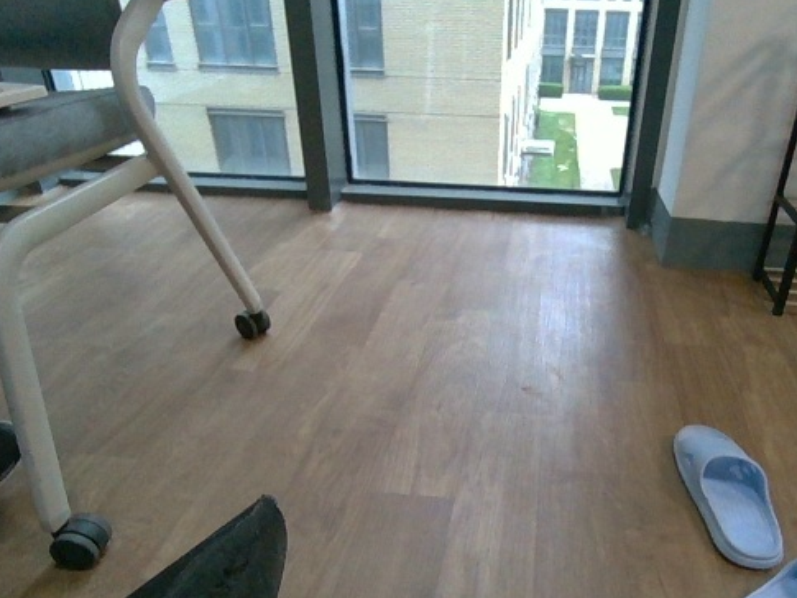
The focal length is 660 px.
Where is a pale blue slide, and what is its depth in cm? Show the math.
Location: (727, 485)
Endpoints: (700, 511), (766, 478)
Size in pixels = √((766 − 700)² + (511 − 478)²) = 74 px
True size ≈ 9.1 cm
Distance from the camera = focal length × true size / size in pixels = 660 × 9.1 / 74 = 81.2 cm
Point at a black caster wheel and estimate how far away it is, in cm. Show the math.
Location: (81, 542)
Endpoints: (65, 526), (99, 560)
Size in pixels = √((99 − 65)² + (560 − 526)²) = 48 px
True size ≈ 5.1 cm
Distance from the camera = focal length × true size / size in pixels = 660 × 5.1 / 48 = 70.1 cm
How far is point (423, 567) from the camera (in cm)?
72.8
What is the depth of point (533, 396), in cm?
101.3
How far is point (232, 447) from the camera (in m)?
0.89
